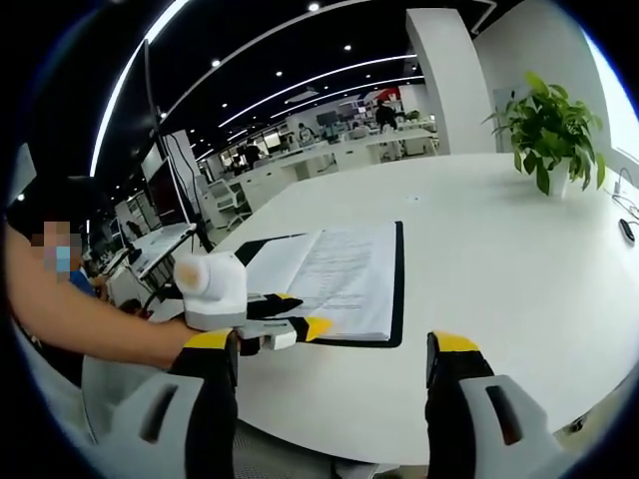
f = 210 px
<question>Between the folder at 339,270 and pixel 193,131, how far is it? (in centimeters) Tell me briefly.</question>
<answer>580 cm</answer>
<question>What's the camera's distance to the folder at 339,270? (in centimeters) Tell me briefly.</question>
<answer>It's 37 cm away.</answer>
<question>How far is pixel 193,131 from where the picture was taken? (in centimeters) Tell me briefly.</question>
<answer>It's about 399 cm away.</answer>
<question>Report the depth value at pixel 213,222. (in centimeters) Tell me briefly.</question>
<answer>335 cm or so.</answer>
